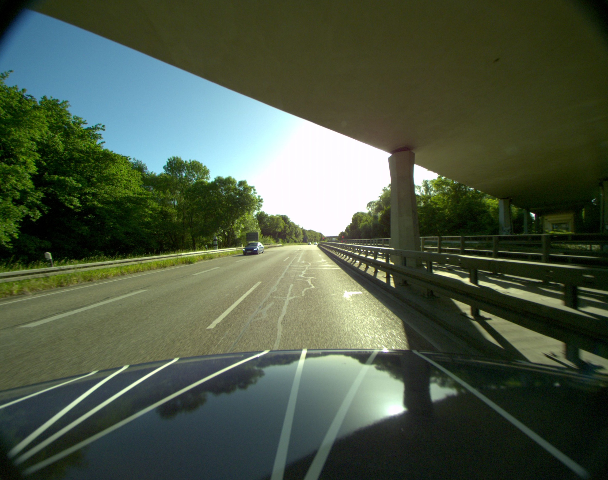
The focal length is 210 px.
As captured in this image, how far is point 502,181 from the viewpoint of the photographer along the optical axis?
53.8 ft

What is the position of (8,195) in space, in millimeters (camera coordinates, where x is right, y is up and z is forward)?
(-19107, 3031, 13725)

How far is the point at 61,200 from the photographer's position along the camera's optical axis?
15.7 meters

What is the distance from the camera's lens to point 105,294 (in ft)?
24.1

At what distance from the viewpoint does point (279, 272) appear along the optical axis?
36.5ft

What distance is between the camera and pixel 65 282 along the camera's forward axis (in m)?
8.03

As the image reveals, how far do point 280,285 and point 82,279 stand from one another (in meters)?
8.12

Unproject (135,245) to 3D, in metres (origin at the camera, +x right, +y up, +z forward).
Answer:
(-23.48, -0.51, 29.60)

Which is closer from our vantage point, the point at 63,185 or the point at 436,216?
the point at 63,185

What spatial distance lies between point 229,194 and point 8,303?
30.0 meters

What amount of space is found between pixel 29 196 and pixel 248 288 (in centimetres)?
1887

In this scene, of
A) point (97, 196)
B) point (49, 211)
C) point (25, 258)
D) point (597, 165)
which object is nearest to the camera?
point (597, 165)

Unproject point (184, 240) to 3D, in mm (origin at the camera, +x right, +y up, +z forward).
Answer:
(-29447, 540, 51929)

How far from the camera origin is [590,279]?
5895mm

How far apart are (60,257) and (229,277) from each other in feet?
65.2

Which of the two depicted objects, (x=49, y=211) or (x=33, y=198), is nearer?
(x=33, y=198)

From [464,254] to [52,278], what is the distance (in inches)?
584

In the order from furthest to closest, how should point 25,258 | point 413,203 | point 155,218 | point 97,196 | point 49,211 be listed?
point 155,218 → point 97,196 → point 49,211 → point 25,258 → point 413,203

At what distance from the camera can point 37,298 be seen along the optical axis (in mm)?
6929

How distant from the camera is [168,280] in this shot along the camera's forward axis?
9.70 m

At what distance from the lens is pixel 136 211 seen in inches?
843

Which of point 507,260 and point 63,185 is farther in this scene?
point 63,185

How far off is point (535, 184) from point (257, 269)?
2439 cm
